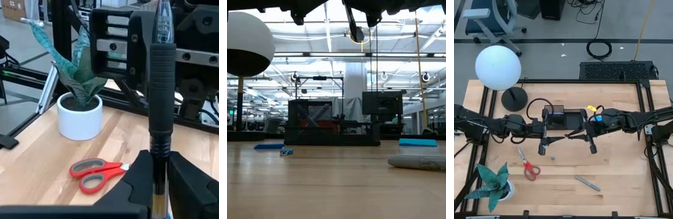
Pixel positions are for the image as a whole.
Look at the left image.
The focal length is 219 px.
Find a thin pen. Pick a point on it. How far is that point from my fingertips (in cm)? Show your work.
Where the fingertips would meet: pixel (158, 160), depth ≈ 10.9 cm
Thin pen: pixel (161, 80), depth ≈ 9.3 cm
Ahead = object depth − fingertip depth = 9.3 − 10.9 = -1.6 cm
Right of the fingertips ≈ 0.0 cm
Down from the fingertips ≈ -3.6 cm
Straight-line distance = √(ahead² + right² + down²) = √((-1.6)² + 0.0² + (-3.6)²) = 3.9 cm
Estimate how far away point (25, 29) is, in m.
4.004
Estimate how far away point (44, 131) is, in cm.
49.2
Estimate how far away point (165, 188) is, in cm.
10.7
